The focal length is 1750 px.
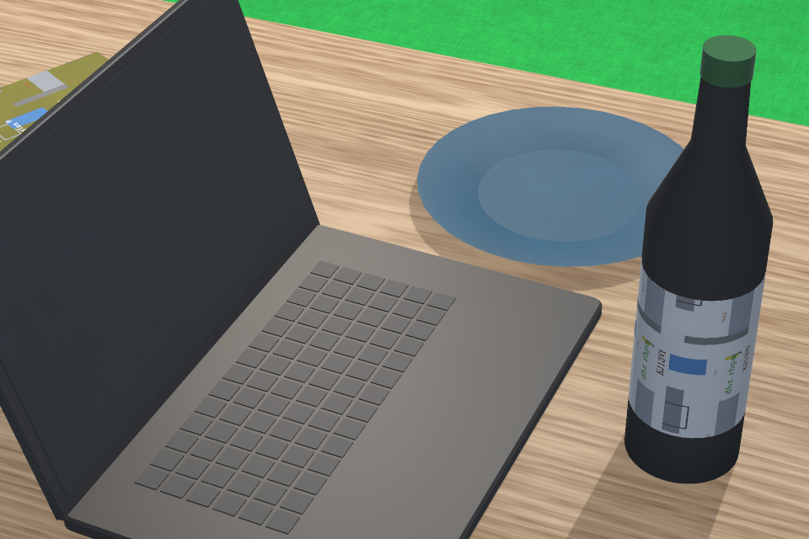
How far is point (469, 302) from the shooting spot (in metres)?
1.27

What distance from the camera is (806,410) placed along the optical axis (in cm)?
119.4

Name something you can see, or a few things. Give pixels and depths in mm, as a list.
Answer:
- bottle (701, 285): 1042 mm
- laptop (245, 322): 1256 mm

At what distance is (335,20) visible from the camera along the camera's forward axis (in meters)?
3.27

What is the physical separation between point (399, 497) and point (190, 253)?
0.24 m

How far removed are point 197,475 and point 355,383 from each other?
0.441ft

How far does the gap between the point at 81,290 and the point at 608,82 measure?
2081mm

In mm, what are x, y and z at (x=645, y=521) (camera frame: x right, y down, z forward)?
(153, 160, 1109)

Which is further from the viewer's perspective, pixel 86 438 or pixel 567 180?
pixel 567 180

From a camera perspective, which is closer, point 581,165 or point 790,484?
point 790,484

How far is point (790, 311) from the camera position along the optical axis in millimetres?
1283

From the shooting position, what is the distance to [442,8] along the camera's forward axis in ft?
10.86

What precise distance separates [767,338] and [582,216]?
0.19 metres

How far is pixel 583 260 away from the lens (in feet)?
4.29

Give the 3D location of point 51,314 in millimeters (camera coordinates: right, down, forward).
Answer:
(-219, 28, 1090)

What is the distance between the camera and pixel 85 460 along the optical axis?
3.656ft

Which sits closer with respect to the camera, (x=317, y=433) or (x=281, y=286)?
(x=317, y=433)

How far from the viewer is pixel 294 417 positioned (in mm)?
1171
